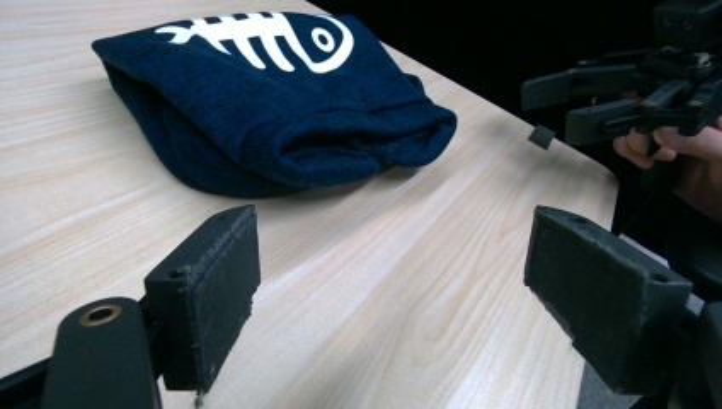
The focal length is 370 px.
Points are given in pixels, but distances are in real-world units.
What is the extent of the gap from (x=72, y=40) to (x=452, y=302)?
32.3cm

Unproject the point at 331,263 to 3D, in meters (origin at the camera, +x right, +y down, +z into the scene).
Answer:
(-0.015, 0.030, 0.189)

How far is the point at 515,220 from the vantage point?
0.259 m

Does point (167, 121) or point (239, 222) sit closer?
point (239, 222)

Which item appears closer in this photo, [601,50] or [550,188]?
[550,188]

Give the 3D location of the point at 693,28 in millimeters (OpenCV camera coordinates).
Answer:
(231, -123, 255)

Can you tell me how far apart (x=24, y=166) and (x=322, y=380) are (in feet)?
0.586

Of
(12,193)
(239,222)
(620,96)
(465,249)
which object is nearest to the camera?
(239,222)

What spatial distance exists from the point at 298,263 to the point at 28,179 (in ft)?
0.444

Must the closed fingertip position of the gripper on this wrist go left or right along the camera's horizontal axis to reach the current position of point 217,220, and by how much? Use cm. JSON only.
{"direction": "left", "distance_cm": 4.4}

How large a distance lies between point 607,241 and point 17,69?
323 millimetres

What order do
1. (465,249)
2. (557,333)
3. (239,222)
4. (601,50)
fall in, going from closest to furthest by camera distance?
(239,222), (557,333), (465,249), (601,50)

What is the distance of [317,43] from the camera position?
27.6 cm

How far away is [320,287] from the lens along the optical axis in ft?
0.583

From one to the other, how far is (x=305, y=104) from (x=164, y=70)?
7.4cm

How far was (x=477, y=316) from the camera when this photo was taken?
0.191 m

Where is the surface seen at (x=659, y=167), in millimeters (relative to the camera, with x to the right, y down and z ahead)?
(254, -31, 312)

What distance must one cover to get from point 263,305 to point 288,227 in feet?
0.160

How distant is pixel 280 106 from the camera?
7.82 inches

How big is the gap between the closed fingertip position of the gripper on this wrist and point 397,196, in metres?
0.131

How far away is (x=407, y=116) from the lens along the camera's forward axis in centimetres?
25.2

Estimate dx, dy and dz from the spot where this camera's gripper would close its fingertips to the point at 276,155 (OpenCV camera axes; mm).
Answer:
(-47, -29, 52)

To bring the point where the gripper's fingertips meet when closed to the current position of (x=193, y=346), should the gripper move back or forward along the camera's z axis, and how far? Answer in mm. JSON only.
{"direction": "back", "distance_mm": 47}

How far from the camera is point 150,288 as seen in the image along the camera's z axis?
0.211 feet

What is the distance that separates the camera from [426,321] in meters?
0.181

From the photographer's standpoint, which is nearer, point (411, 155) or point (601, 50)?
point (411, 155)

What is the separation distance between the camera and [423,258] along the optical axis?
21.0cm
